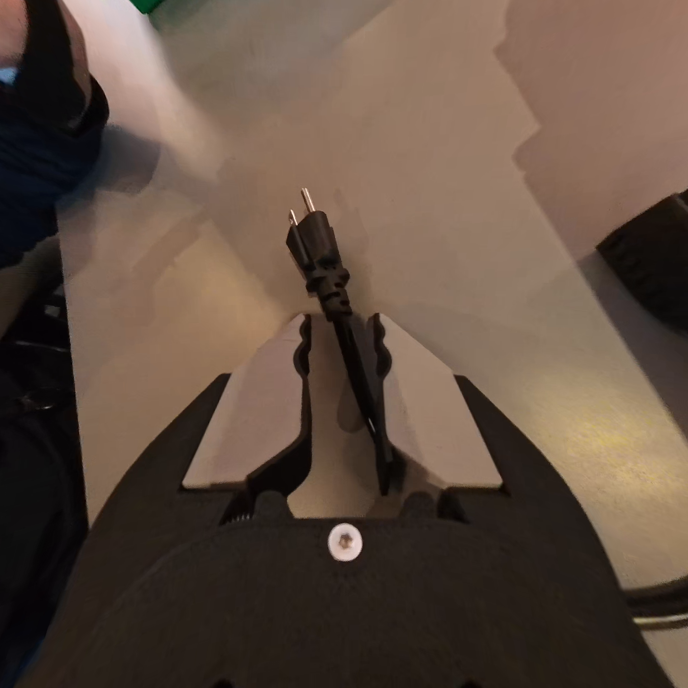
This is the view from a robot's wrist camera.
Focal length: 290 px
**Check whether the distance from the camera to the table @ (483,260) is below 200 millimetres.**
Yes.

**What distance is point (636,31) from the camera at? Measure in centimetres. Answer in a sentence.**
Measured from the camera, point (636,31) is 13.4 centimetres away.

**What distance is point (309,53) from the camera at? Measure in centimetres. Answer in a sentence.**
Relative to the camera, point (309,53) sits at a depth of 19.8 centimetres.

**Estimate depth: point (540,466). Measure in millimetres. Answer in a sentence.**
The camera is separated from point (540,466) by 67 millimetres.

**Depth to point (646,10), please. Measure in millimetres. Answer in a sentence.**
Point (646,10) is at a depth of 134 millimetres.

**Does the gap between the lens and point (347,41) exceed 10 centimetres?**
Yes.

